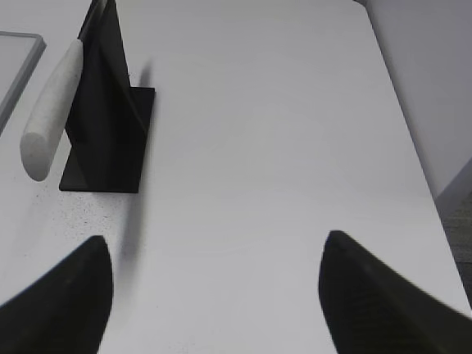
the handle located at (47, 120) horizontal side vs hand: left
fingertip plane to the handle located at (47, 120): 155 mm
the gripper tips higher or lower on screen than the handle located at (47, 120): lower
